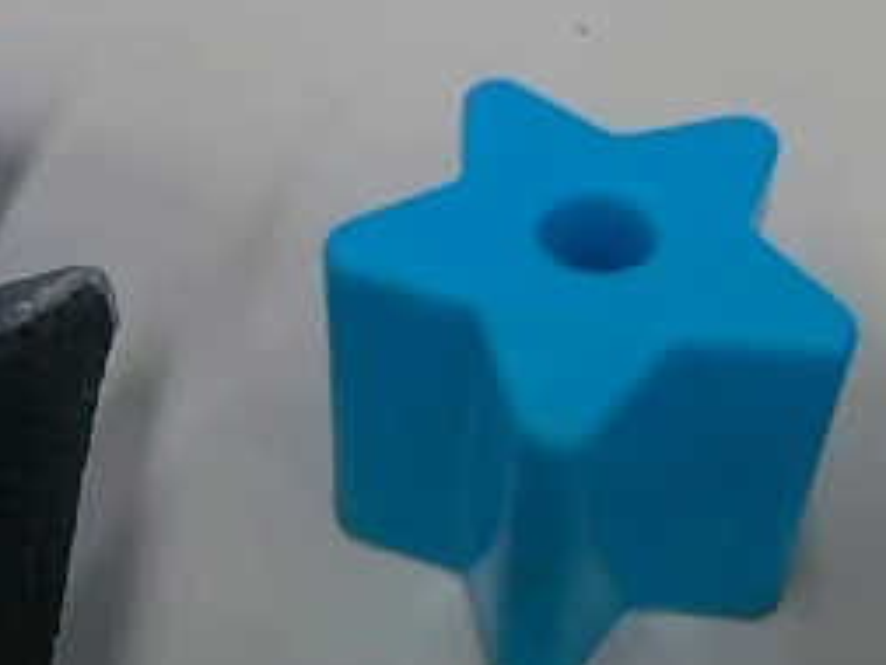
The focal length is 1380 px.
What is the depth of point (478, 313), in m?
0.09
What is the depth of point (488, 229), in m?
0.10
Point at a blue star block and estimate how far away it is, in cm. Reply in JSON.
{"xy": [583, 386], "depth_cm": 8.6}
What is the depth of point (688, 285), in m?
0.09
